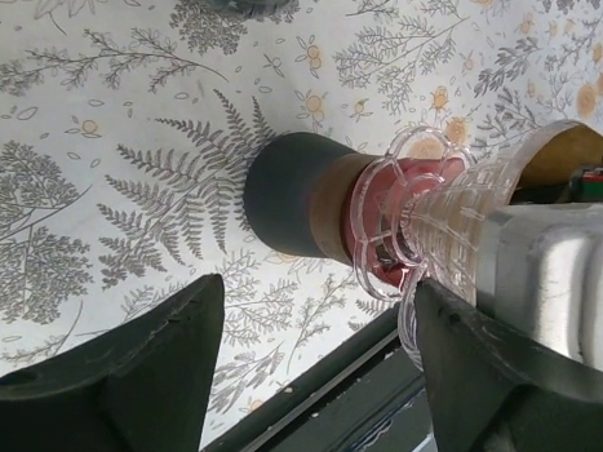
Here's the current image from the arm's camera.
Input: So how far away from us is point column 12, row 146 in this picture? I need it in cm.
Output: Close to 27.9 centimeters.
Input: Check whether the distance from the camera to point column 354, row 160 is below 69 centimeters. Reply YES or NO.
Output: YES
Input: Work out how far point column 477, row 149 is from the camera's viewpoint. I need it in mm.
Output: Approximately 478 millimeters.
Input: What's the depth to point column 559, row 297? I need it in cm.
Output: Depth: 10.8 centimeters.
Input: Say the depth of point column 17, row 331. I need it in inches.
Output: It's 11.7 inches away.
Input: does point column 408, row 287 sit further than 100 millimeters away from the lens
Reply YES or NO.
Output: YES
